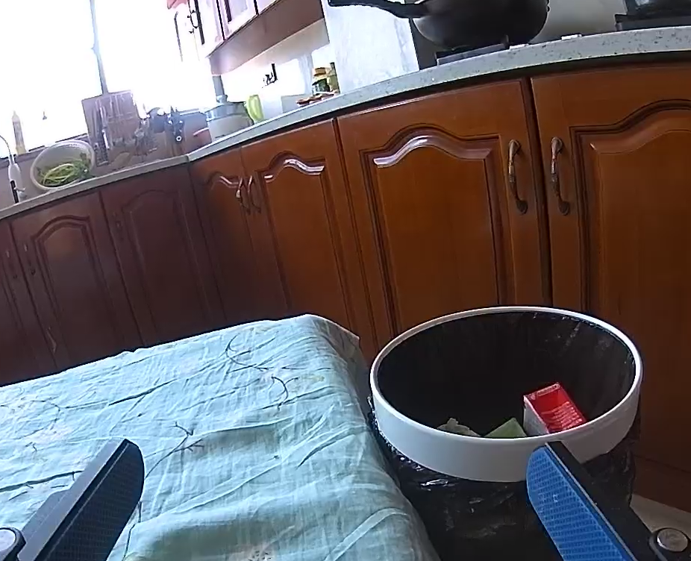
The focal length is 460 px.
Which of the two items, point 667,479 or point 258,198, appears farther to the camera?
point 258,198

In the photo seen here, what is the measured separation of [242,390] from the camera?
41.3 cm

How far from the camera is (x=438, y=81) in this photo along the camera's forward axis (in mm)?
711

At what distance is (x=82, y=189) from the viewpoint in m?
1.439

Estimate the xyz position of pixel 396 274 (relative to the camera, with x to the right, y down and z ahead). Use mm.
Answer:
(109, -14, 982)

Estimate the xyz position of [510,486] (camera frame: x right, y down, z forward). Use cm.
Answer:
(9.6, 11.6, 23.2)

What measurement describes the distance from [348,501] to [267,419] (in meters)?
0.126

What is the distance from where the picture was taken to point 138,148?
187.8cm

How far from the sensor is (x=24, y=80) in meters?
1.754

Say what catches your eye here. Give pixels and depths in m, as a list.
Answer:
- white-rimmed trash bin (473, 458): 0.237 m
- red carton (555, 409): 0.308 m

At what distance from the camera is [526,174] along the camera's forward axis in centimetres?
66.3

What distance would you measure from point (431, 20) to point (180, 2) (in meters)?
1.706

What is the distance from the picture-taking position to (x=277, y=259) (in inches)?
53.57

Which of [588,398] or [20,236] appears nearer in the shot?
[588,398]

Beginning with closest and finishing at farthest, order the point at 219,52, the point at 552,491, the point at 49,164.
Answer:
the point at 552,491
the point at 49,164
the point at 219,52

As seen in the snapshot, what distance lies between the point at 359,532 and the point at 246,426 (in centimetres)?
15.3

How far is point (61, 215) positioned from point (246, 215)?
0.695 metres

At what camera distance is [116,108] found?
5.892 ft
